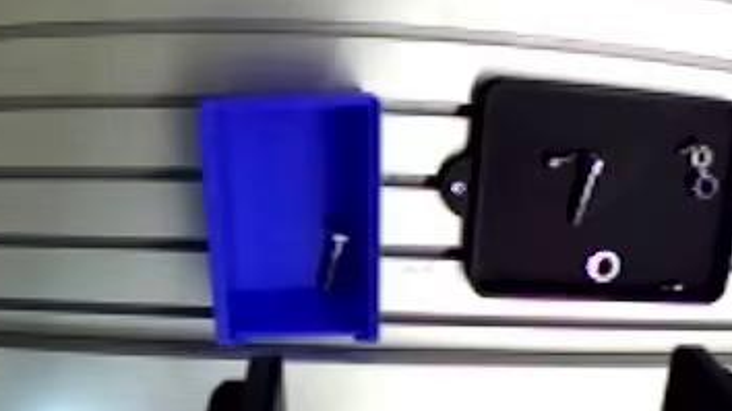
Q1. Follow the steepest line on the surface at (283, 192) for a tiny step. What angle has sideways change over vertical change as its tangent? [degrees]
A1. about 89°

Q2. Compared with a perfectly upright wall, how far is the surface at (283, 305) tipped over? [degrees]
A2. about 23°

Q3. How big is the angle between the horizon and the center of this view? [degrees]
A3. about 77°

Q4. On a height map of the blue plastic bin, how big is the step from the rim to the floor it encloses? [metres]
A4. about 0.071m

